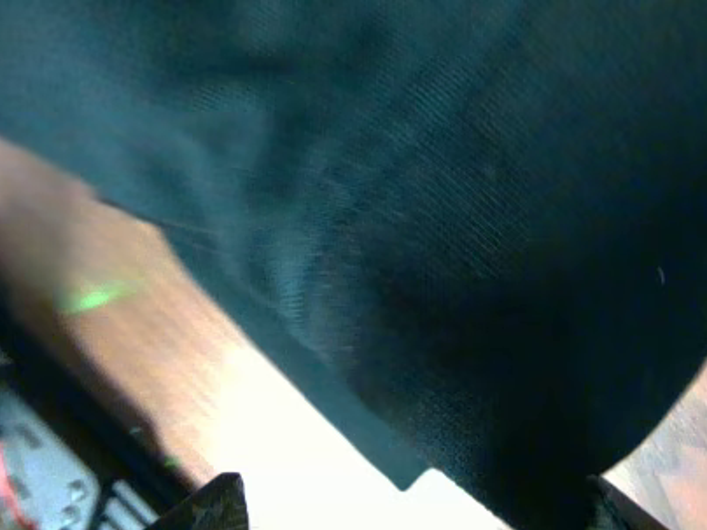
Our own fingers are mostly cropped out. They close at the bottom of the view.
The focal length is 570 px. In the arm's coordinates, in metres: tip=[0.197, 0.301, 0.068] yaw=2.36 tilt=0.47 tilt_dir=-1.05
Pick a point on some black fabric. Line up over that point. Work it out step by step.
Black fabric: pixel (480, 193)
Going straight down, the gripper lands at: (449, 469)
Gap right in the picture ~ -0.007 m, after correcting for the viewing angle (in raw pixels, the point is right of the landing spot)
Gap up in the picture ~ 0.050 m
Picture right, in the arm's axes = (cos(yaw), sin(yaw)) = (cos(2.36), sin(2.36)) = (-0.710, 0.704)
Picture up, in the arm's axes = (-sin(yaw), cos(yaw)) = (-0.704, -0.710)
Move = gap right * picture right + gap up * picture up = -0.007 * (-0.710, 0.704) + 0.050 * (-0.704, -0.710) = (-0.030, -0.040) m
New position = tip + move = (0.197, 0.301) + (-0.030, -0.040) = (0.167, 0.261) m
Length of the move = sqrt((-0.030)**2 + (-0.040)**2) = 0.050 m
Lined up before moving (within 0.02 m)? 0.050 >= 0.02, so no
